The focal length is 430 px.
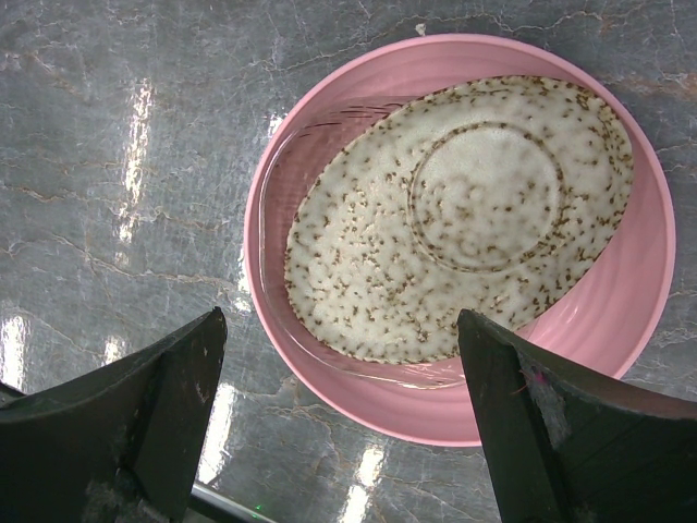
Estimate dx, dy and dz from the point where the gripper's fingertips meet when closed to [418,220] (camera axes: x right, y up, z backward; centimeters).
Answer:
(3.6, 4.1, -5.5)

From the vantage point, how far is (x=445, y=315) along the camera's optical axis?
0.21m

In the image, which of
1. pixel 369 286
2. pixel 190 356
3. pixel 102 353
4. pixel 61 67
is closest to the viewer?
pixel 190 356

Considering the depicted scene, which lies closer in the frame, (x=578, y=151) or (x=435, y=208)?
(x=578, y=151)

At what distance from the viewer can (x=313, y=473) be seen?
284 mm

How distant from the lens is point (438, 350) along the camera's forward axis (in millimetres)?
215

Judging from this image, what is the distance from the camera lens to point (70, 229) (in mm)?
290

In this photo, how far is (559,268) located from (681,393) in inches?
4.28

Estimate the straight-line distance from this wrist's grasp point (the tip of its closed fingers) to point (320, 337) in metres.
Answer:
0.09

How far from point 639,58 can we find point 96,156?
30.4cm

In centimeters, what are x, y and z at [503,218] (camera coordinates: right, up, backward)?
(7.0, 1.9, -18.8)

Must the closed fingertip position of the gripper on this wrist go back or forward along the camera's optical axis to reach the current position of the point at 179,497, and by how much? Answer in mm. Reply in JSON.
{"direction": "back", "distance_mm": 41}

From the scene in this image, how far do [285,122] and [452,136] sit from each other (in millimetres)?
79

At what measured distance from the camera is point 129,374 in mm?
90

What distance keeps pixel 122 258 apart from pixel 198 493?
182 millimetres

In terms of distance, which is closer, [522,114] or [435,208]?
[522,114]

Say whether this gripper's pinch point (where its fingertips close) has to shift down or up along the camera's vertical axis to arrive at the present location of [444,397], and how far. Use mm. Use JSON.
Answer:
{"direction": "down", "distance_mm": 55}

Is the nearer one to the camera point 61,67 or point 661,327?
point 661,327

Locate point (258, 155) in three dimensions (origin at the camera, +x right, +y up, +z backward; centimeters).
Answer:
(-5.0, 6.1, -24.3)

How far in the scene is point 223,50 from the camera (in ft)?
0.77

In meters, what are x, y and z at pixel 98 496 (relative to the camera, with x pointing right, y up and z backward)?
(-0.043, -0.041, -0.074)

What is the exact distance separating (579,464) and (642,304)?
0.491ft

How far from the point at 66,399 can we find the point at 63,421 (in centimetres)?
1.3

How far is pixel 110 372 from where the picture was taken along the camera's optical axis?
0.304 feet

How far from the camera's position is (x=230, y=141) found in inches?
9.68

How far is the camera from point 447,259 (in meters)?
0.20

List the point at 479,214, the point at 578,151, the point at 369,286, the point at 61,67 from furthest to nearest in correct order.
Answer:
1. the point at 61,67
2. the point at 369,286
3. the point at 479,214
4. the point at 578,151
